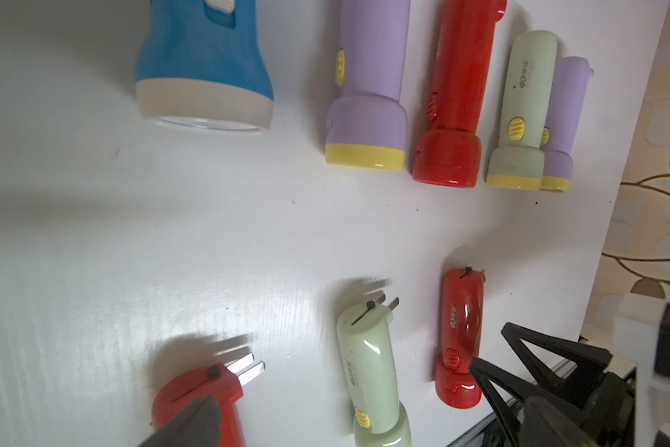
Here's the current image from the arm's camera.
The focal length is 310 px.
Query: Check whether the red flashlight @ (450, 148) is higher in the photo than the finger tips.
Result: yes
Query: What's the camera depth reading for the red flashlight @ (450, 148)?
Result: 20.6 centimeters
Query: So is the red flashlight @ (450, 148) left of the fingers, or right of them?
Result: right
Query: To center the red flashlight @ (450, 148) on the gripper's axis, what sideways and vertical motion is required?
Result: 5.3 centimeters right, 4.5 centimeters up
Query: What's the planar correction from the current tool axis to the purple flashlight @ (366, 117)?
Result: 0.2 centimeters left, 6.8 centimeters up
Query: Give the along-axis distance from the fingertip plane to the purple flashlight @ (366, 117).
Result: 10.4 centimeters
